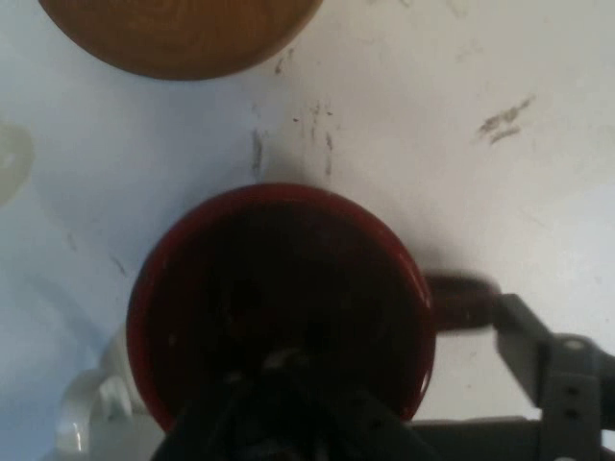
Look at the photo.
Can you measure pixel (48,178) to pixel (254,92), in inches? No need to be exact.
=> approx. 4 in
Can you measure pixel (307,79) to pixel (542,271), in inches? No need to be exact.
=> approx. 5 in
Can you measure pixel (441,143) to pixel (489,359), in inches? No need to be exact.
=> approx. 4 in
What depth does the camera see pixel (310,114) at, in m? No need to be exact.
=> approx. 0.26 m
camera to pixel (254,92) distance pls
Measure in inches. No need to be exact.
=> approx. 10 in
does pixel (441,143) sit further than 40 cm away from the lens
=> no
